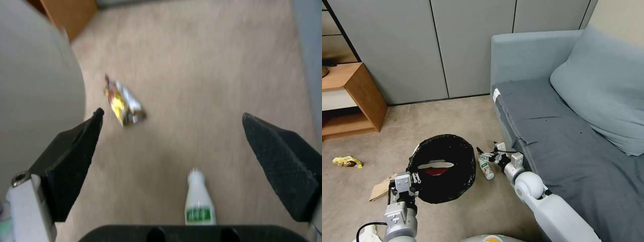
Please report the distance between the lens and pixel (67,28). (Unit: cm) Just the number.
78.1
